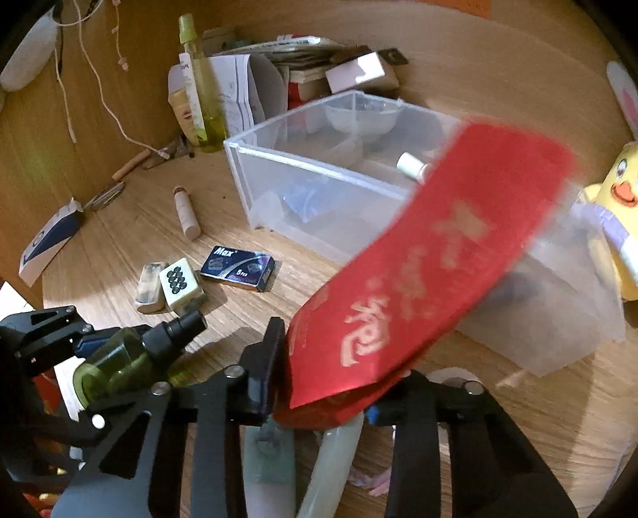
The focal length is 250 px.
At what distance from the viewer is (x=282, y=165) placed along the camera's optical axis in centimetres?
12.2

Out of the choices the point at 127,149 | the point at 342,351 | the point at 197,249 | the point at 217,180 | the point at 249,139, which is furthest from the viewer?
the point at 127,149

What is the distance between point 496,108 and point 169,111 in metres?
0.52

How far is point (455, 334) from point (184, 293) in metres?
0.17

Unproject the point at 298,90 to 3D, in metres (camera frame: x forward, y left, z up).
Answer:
(0.247, 0.020, 0.213)

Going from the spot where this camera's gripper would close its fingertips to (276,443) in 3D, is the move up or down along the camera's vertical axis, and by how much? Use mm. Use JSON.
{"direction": "down", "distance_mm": 45}

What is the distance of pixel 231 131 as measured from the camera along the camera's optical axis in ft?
0.97

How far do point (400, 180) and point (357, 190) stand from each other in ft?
0.48

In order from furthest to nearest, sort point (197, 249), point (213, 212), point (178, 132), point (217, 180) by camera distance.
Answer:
point (178, 132) → point (217, 180) → point (213, 212) → point (197, 249)

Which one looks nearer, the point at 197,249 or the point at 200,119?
the point at 197,249

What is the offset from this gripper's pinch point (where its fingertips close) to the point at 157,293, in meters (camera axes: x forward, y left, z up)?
(0.019, 0.112, 0.016)

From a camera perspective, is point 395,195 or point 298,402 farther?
point 395,195

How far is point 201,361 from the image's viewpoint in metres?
0.13

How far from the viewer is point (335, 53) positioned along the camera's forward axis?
22.1 cm

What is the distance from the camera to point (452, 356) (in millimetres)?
121

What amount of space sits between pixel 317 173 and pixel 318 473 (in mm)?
137

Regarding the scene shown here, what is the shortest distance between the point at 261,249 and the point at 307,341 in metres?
0.11

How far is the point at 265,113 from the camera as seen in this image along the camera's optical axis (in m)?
0.25

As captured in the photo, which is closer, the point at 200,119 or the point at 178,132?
the point at 200,119

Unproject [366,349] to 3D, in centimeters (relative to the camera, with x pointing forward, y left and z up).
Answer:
(6.3, -1.4, -2.3)

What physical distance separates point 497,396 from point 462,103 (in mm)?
328

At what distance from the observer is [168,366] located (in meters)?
0.11

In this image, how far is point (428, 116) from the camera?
0.18 meters

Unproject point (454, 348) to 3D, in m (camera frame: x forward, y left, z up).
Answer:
(0.124, -0.084, -0.051)

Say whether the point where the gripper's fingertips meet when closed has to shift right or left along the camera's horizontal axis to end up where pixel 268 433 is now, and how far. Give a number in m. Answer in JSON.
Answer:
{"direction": "left", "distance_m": 0.022}

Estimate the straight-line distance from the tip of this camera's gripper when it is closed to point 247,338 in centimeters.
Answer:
4.3

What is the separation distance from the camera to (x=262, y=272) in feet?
0.53
